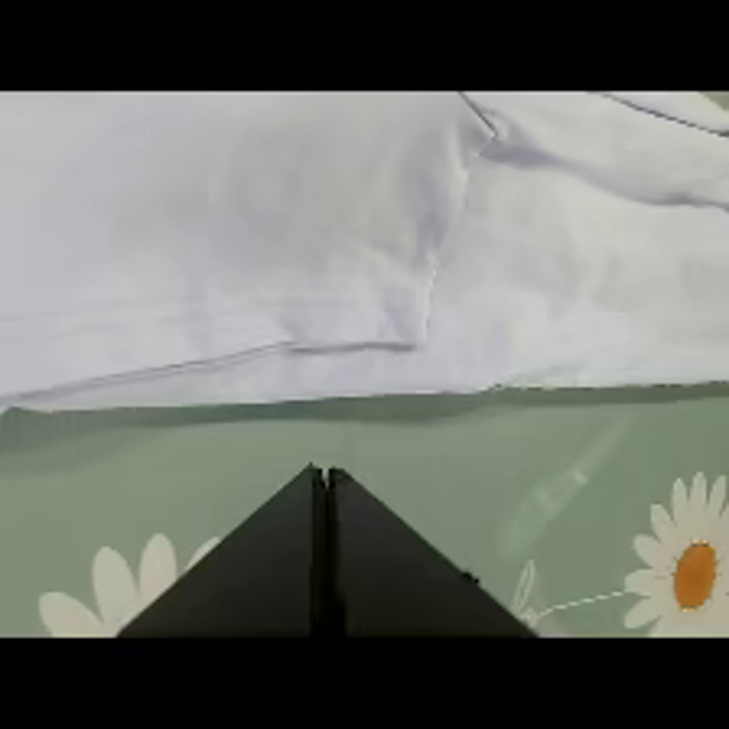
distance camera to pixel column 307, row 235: 0.305m
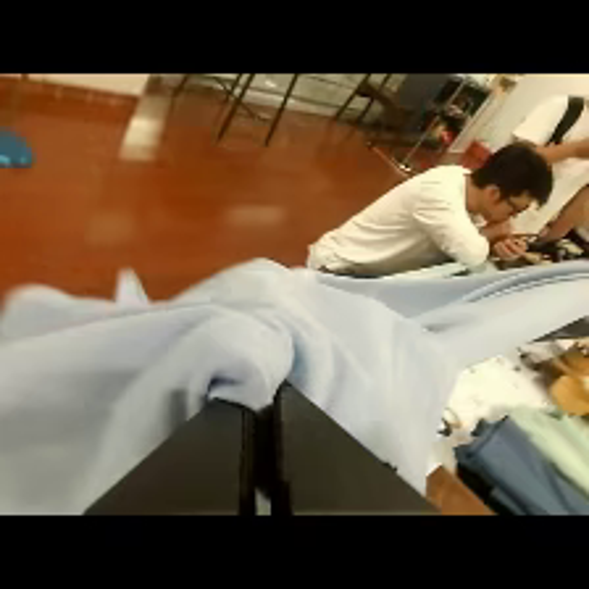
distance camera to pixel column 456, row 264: 1.683m
